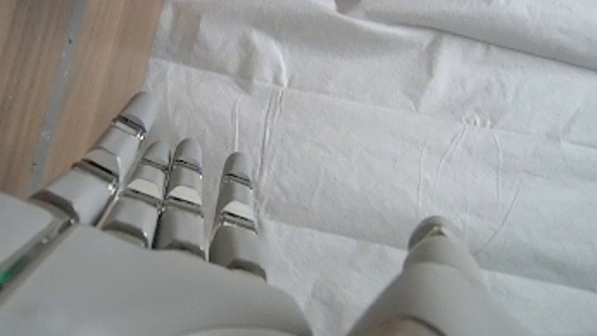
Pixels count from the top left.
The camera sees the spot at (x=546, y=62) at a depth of 65.3 centimeters.
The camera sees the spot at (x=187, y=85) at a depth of 51.5 centimeters.
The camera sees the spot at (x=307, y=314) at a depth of 54.2 centimeters.
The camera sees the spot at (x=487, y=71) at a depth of 63.5 centimeters.
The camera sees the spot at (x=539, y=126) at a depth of 64.3 centimeters.
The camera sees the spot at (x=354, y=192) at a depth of 55.7 centimeters.
